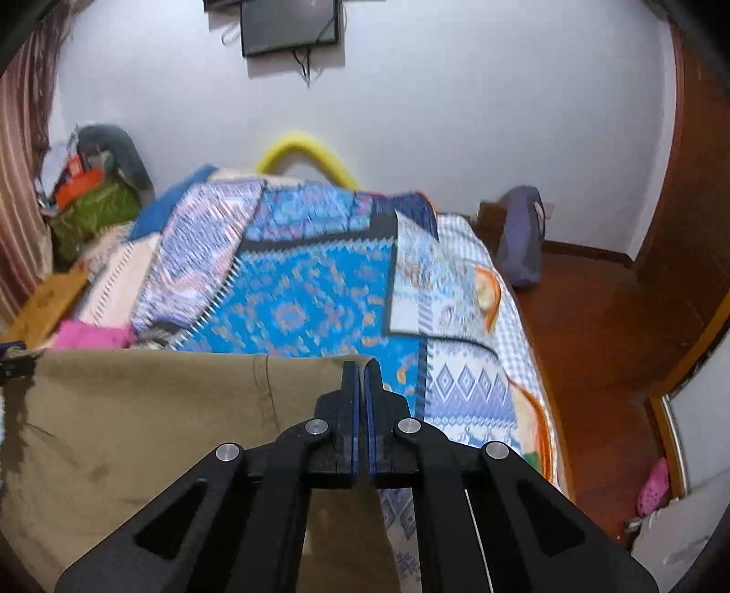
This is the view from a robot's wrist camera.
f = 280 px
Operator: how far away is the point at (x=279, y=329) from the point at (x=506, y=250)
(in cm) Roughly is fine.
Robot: About 108 centimeters
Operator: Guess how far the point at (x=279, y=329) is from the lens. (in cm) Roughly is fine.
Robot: About 28 centimeters
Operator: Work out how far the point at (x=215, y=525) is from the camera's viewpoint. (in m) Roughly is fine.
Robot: About 0.04 meters
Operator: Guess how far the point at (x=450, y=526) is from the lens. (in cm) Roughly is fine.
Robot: About 4 centimeters
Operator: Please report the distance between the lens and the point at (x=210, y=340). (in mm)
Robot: About 259 millimeters
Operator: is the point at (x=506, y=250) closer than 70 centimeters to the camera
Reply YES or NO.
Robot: NO
